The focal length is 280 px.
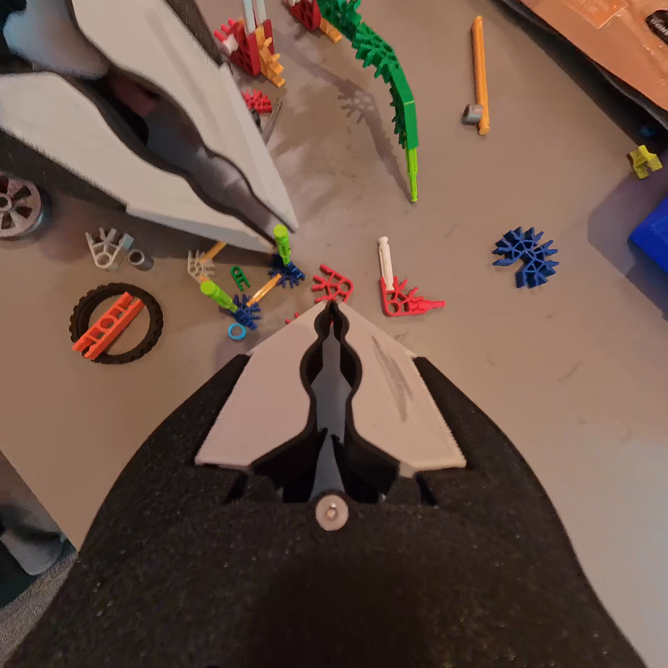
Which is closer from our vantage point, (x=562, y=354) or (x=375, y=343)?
(x=375, y=343)

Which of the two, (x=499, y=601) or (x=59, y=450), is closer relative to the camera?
(x=499, y=601)

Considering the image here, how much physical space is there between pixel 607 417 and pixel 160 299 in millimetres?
270

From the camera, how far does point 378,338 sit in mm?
106

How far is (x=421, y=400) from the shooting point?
0.08 meters

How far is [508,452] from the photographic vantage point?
6.7 cm

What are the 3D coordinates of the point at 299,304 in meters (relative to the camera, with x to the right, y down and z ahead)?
(-0.021, -0.017, 0.165)

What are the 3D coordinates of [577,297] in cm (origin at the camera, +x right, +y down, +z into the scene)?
(15.2, -2.3, 17.5)

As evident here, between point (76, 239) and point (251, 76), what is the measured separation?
5.88 inches

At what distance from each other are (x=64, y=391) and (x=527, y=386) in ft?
0.85

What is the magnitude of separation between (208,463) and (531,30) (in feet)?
1.08

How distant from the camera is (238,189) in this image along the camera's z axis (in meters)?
0.17

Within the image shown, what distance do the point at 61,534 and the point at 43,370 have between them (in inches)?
9.79

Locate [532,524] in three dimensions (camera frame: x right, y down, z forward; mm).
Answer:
(38, 36, 54)

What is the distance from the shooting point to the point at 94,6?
0.272ft

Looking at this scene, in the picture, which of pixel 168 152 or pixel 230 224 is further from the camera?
pixel 168 152

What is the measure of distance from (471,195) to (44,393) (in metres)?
0.27

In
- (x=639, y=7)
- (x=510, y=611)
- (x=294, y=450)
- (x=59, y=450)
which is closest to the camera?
(x=510, y=611)

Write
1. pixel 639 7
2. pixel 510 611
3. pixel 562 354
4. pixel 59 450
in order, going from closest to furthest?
1. pixel 510 611
2. pixel 59 450
3. pixel 562 354
4. pixel 639 7

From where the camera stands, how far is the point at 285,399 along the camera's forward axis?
0.260 feet

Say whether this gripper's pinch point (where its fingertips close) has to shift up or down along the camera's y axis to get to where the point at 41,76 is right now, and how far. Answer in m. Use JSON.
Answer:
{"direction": "up", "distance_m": 0.065}

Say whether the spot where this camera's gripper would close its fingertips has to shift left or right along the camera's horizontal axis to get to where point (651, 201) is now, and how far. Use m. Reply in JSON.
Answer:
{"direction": "right", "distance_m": 0.211}

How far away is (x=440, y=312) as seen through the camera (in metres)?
0.17

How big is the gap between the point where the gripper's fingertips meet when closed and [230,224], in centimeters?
6.4

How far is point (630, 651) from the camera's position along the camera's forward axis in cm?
4.0

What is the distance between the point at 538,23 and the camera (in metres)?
0.19

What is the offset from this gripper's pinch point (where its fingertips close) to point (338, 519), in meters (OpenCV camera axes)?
(0.000, 0.049, -0.100)
